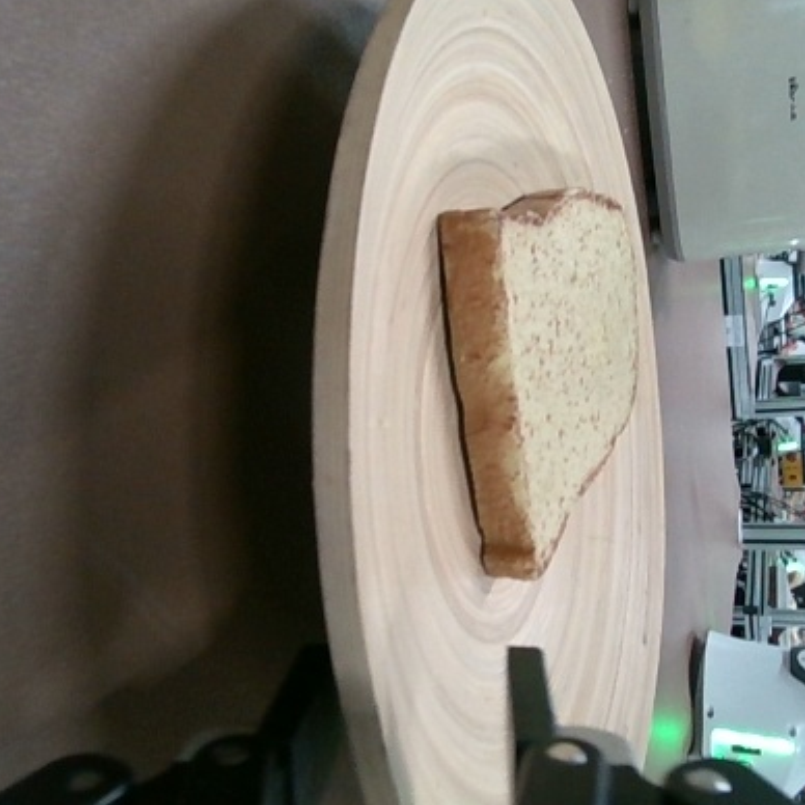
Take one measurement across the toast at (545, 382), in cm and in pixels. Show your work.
Physical size ≈ 11.7 cm
Endpoints: (532, 195), (557, 548)
Size in pixels = √((557 − 532)² + (548 − 195)²) = 354 px
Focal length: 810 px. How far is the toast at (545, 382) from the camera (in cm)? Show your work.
Depth = focal length × physical size / size in pixels = 810 × 11.7 / 354 = 26.8 cm
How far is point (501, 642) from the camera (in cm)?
26.5
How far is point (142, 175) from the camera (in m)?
0.152
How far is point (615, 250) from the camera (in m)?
0.321
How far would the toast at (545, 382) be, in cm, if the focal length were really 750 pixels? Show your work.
Depth = focal length × physical size / size in pixels = 750 × 11.7 / 354 = 24.8 cm
